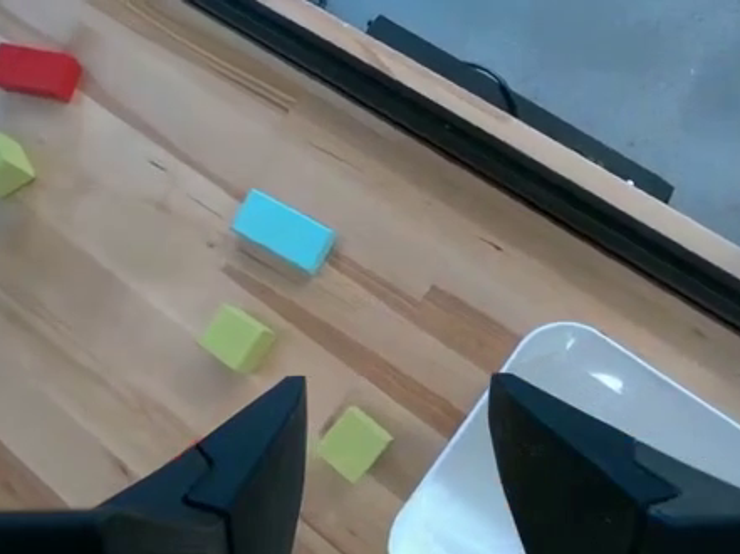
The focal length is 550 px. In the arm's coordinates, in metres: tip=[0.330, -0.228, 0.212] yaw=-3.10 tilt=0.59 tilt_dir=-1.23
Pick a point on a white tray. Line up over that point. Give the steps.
White tray: at (455, 551)
Where the gripper would land: (444, 406)
Gap right in the image ≈ 0.004 m
Gap up in the image ≈ -0.081 m
Image right, in the arm's axes = (cos(yaw), sin(yaw)) = (cos(-3.10), sin(-3.10)) = (-0.999, -0.042)
Image up, in the arm's axes = (-sin(yaw), cos(yaw)) = (0.042, -0.999)
Move = gap right * image right + gap up * image up = 0.004 * (-0.999, -0.042) + (-0.081) * (0.042, -0.999) = (-0.007, 0.081) m
Target = tip + move = (0.330, -0.228) + (-0.007, 0.081) = (0.323, -0.147) m
Distance to move = sqrt((-0.007)^2 + 0.081^2) = 0.081 m
Already lined up (within 0.02 m)? 0.081 >= 0.02, so no
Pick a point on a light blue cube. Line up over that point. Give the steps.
Light blue cube: at (269, 225)
Where the gripper would land: (444, 406)
Gap right in the image ≈ -0.106 m
Gap up in the image ≈ 0.113 m
Image right, in the arm's axes = (cos(yaw), sin(yaw)) = (cos(-3.10), sin(-3.10)) = (-0.999, -0.042)
Image up, in the arm's axes = (-sin(yaw), cos(yaw)) = (0.042, -0.999)
Move = gap right * image right + gap up * image up = -0.106 * (-0.999, -0.042) + 0.113 * (0.042, -0.999) = (0.111, -0.108) m
Target = tip + move = (0.330, -0.228) + (0.111, -0.108) = (0.441, -0.336) m
Distance to move = sqrt(0.111^2 + (-0.108)^2) = 0.155 m
Already lined up (within 0.02 m)? 0.155 >= 0.02, so no
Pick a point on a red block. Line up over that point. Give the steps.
Red block: at (37, 73)
Where the gripper would land: (444, 406)
Gap right in the image ≈ -0.285 m
Gap up in the image ≈ 0.238 m
Image right, in the arm's axes = (cos(yaw), sin(yaw)) = (cos(-3.10), sin(-3.10)) = (-0.999, -0.042)
Image up, in the arm's axes = (-sin(yaw), cos(yaw)) = (0.042, -0.999)
Move = gap right * image right + gap up * image up = -0.285 * (-0.999, -0.042) + 0.238 * (0.042, -0.999) = (0.295, -0.226) m
Target = tip + move = (0.330, -0.228) + (0.295, -0.226) = (0.625, -0.454) m
Distance to move = sqrt(0.295^2 + (-0.226)^2) = 0.372 m
Already lined up (within 0.02 m)? 0.372 >= 0.02, so no
